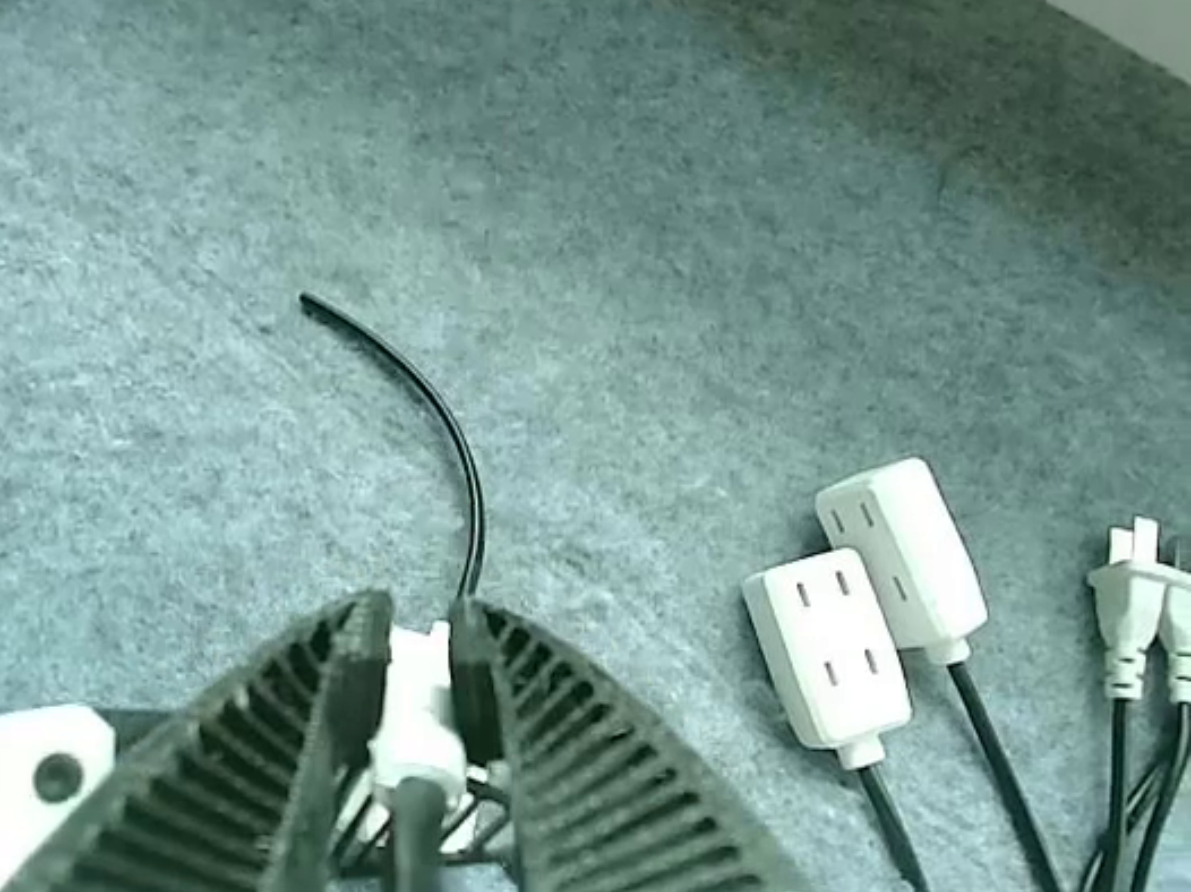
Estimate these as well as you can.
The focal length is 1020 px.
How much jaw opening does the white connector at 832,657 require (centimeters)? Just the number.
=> 3.4
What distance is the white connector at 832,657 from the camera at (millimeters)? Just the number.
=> 273
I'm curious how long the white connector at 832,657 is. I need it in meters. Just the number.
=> 0.056
